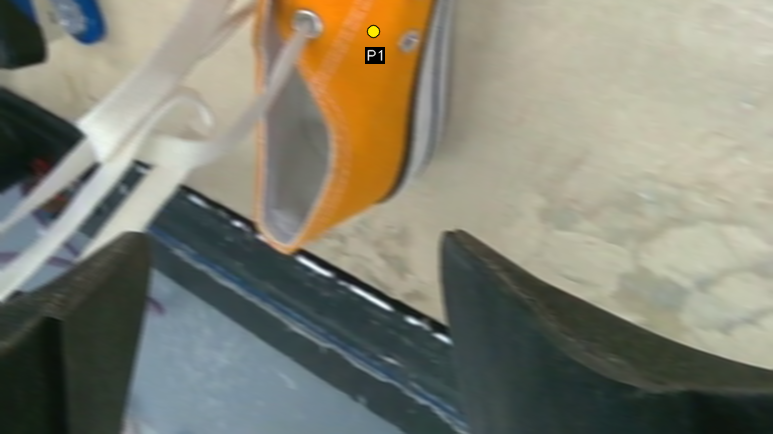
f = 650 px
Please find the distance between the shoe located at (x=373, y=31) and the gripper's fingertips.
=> Approximately 7.6 centimeters.
